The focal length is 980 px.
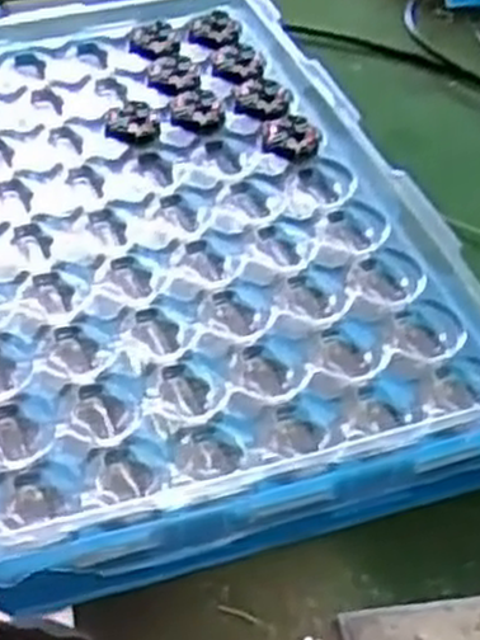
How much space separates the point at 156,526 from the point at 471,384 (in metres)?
0.17

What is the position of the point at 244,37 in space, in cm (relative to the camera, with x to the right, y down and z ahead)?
(0.1, -17.5, 64.3)

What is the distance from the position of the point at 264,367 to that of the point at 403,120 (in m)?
0.25

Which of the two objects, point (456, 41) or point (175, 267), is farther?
point (456, 41)

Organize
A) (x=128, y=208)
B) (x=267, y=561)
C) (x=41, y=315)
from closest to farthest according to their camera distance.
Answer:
(x=267, y=561)
(x=41, y=315)
(x=128, y=208)

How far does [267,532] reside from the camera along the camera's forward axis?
40.9 cm

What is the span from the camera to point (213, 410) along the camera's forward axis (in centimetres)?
43.3

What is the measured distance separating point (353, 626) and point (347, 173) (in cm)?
28.4

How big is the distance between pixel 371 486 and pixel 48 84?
32.5cm

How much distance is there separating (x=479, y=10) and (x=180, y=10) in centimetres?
23.4

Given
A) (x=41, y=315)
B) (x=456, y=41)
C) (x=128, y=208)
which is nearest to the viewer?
(x=41, y=315)

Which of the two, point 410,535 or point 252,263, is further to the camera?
point 252,263

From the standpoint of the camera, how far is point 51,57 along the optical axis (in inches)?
24.44

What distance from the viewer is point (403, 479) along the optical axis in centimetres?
42.3

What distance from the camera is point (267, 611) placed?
1.291 ft

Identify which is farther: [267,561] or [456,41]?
[456,41]

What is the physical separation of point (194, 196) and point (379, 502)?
204 mm

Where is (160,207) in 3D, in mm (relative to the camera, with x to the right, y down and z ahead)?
(-43, -59, 532)

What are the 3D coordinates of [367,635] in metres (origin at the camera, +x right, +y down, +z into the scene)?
(0.045, 0.111, 0.342)

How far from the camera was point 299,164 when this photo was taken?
1.855 feet

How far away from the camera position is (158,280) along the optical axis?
491mm

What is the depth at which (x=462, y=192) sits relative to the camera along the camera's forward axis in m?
0.57

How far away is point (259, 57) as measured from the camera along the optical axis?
627 millimetres
